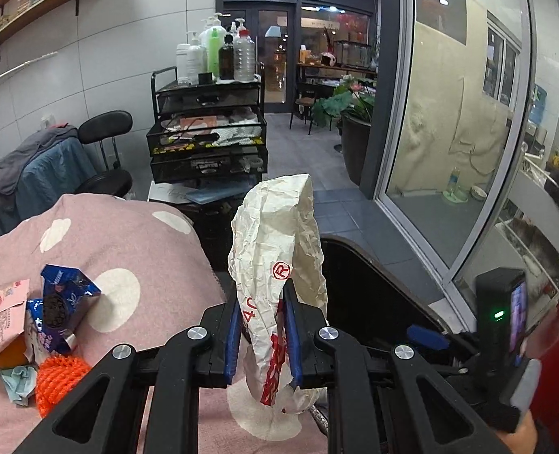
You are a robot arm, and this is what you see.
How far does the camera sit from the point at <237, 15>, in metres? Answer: 2.895m
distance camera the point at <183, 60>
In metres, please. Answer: 0.686m
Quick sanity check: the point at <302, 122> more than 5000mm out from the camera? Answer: No
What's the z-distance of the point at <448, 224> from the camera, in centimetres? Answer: 139.1cm
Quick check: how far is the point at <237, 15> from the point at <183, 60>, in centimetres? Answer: 359.7cm
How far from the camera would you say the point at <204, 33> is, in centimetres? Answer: 64.8cm
